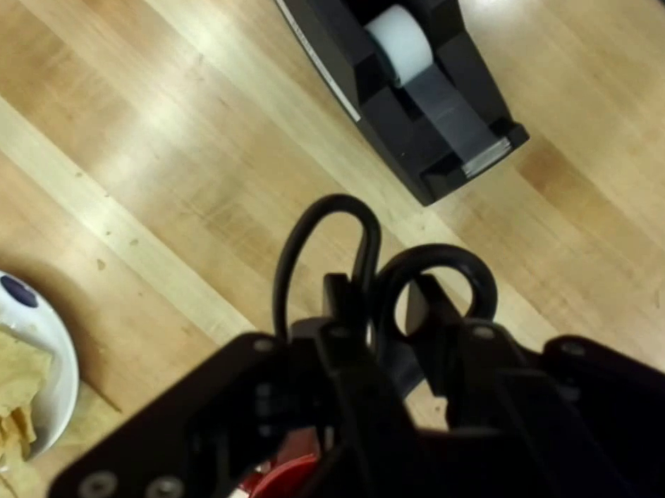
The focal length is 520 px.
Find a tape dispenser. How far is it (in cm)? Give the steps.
Location: (391, 122)
Edges: (344, 108), (466, 31)
Apparent size = √((466 − 344)² + (108 − 31)²) = 144 px
Real size ≈ 7.1 cm
Distance = focal length × real size / apparent size = 520 × 7.1 / 144 = 25.6 cm
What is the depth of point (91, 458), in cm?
8.4
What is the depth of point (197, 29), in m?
0.32
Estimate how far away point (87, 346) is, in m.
0.35
